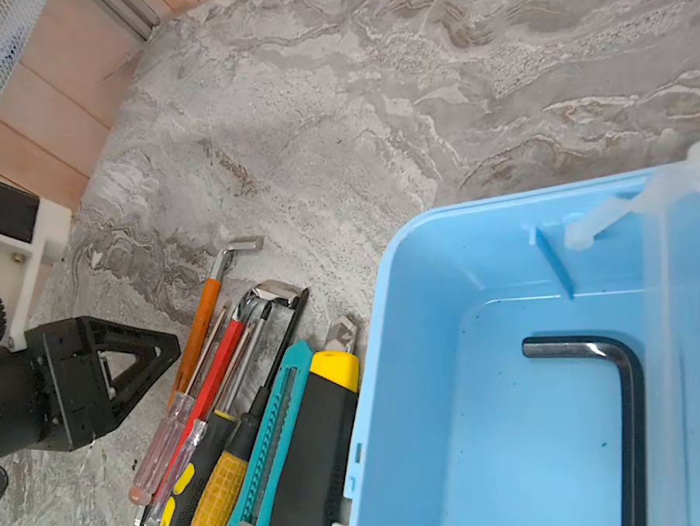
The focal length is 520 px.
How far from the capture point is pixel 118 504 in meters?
0.356

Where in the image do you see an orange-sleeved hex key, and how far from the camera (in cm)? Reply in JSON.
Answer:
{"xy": [196, 331], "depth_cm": 37.1}

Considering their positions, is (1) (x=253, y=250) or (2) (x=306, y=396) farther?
(1) (x=253, y=250)

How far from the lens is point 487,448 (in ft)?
0.770

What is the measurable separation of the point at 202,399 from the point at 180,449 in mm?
34

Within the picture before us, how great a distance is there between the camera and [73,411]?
256mm

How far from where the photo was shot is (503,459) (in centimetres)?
22.9

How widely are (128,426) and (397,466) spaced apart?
270 millimetres

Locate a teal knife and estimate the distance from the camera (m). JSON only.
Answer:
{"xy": [263, 469], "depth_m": 0.291}

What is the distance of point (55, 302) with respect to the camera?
1.782 ft

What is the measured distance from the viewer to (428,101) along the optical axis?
34.8 cm

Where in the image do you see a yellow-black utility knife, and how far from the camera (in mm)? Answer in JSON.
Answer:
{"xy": [312, 485], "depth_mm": 261}

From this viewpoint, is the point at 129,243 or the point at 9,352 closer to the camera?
the point at 9,352

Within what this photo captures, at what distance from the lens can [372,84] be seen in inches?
15.20

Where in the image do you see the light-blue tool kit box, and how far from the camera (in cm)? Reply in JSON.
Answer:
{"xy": [505, 459], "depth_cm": 22.9}

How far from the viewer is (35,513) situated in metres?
0.409

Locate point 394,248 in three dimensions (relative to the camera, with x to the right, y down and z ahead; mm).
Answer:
(16, -5, 220)

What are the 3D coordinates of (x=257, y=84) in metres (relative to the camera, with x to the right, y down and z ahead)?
(-0.087, -0.148, 0.475)

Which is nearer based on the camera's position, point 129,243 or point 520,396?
point 520,396

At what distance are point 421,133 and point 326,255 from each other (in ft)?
0.302

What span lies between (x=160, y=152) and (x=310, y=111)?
204mm
